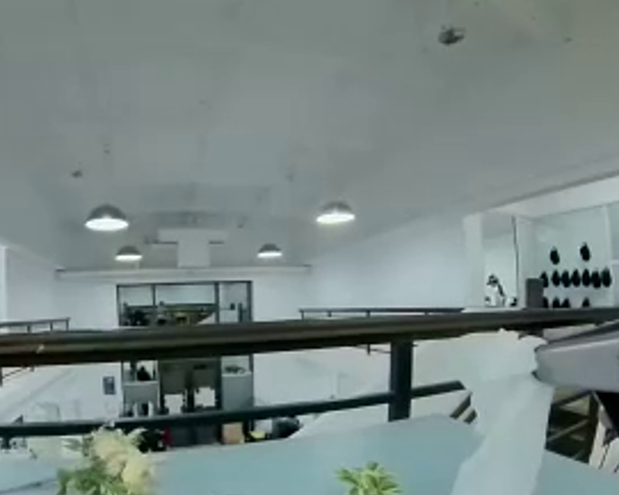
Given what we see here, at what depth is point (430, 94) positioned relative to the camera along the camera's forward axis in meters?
4.09

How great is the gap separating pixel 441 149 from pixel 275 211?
3.41m

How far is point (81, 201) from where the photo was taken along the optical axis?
16.810ft

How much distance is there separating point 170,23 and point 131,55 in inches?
20.60

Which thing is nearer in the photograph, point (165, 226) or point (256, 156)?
point (256, 156)

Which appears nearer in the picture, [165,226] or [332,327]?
[332,327]

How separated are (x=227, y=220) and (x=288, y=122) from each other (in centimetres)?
293.3

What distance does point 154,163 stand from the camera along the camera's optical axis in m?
4.67

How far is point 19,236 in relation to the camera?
398.2 cm

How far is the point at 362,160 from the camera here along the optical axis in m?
5.46

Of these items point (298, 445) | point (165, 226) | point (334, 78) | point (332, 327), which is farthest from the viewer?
point (165, 226)

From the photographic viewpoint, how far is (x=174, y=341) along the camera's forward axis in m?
0.71

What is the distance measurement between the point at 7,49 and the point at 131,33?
1.11 metres

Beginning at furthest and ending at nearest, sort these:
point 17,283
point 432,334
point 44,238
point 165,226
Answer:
point 165,226, point 44,238, point 17,283, point 432,334

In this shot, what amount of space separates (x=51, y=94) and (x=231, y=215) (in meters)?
4.01

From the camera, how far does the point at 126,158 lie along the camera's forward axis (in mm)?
4386

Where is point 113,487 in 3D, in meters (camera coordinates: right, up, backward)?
(-0.272, -0.343, -0.362)

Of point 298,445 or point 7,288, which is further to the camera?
point 7,288

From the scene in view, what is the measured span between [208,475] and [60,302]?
6600 mm

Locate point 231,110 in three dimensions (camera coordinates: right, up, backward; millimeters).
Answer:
(-849, 1639, -3992)

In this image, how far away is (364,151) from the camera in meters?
5.22

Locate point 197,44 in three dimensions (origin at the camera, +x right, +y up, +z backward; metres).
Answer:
(-0.921, 1.910, -2.952)

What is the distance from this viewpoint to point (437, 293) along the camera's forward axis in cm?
485.1
